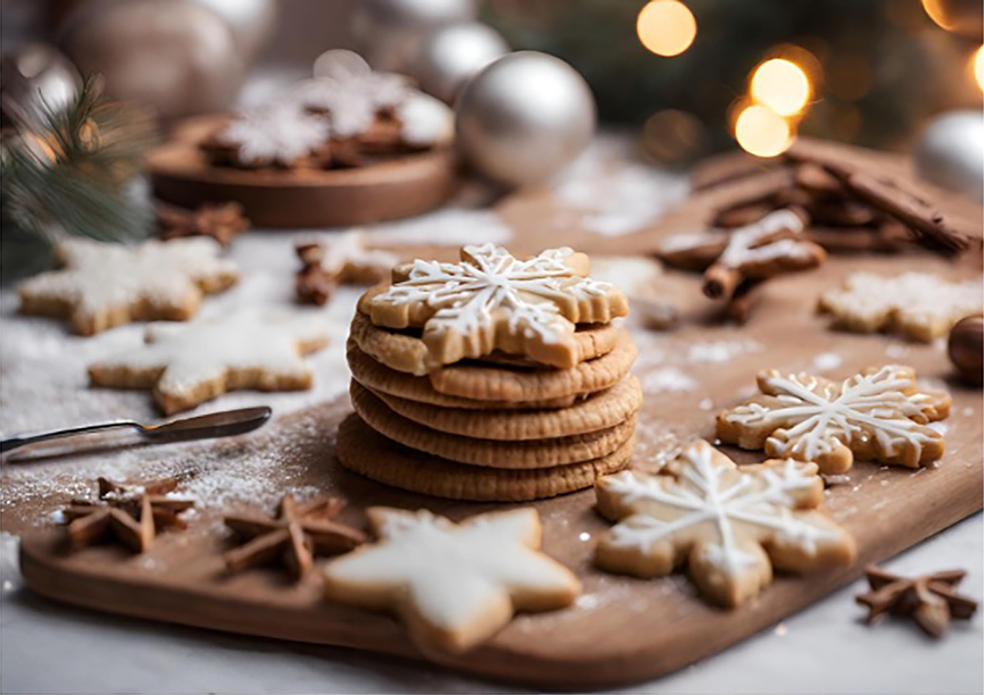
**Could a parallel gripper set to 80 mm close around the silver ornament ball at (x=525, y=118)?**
Yes

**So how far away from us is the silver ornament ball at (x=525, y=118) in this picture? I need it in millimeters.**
The distance from the camera to the silver ornament ball at (x=525, y=118) comes out to 703 mm.

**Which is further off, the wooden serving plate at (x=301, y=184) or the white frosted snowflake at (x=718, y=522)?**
Comparing the wooden serving plate at (x=301, y=184) with the white frosted snowflake at (x=718, y=522), the object at greater depth is the wooden serving plate.

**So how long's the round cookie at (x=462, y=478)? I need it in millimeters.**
Along its longest axis, the round cookie at (x=462, y=478) measures 72 mm.

